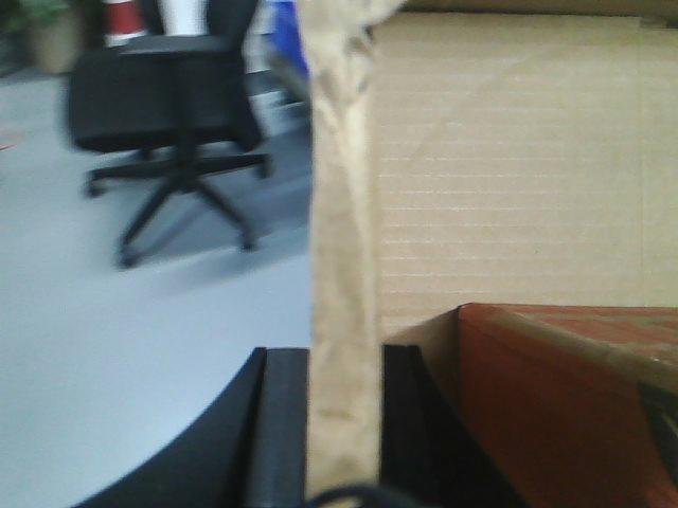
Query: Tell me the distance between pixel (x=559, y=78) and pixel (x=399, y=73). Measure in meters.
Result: 0.080 m
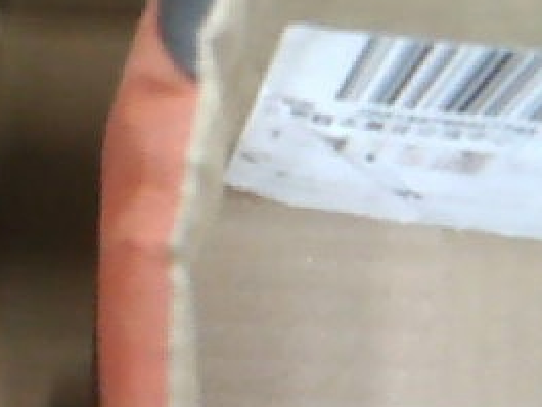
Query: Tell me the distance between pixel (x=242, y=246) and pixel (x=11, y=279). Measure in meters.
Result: 0.058 m
